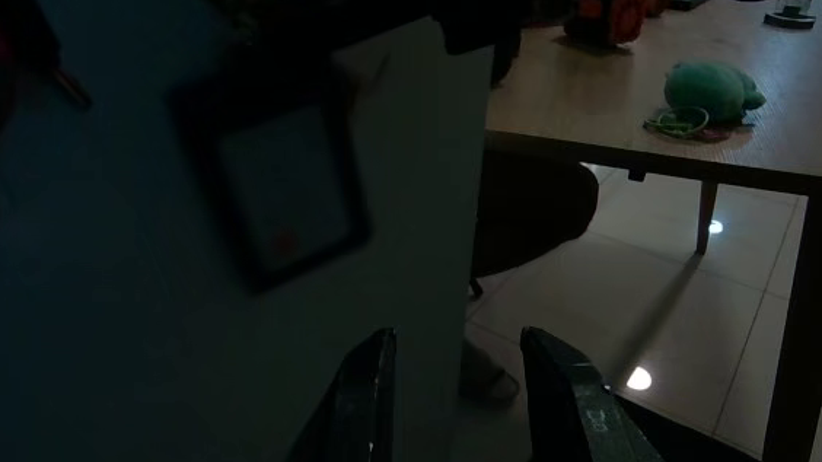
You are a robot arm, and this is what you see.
the teal plush at (716, 88) len: 3.5 inches
depth reading for the teal plush at (716, 88): 20.9 inches
